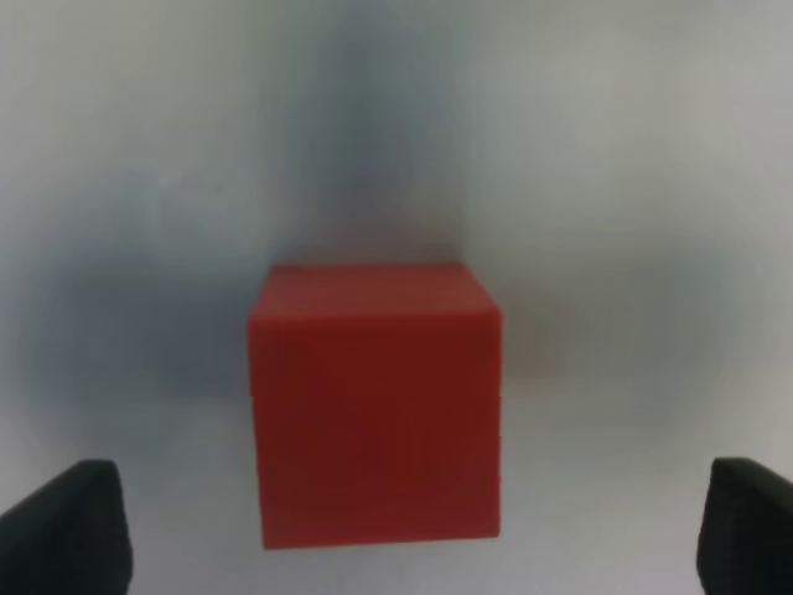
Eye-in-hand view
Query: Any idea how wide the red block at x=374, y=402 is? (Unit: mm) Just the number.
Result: 42
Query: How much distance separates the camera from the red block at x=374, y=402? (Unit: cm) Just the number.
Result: 12.8
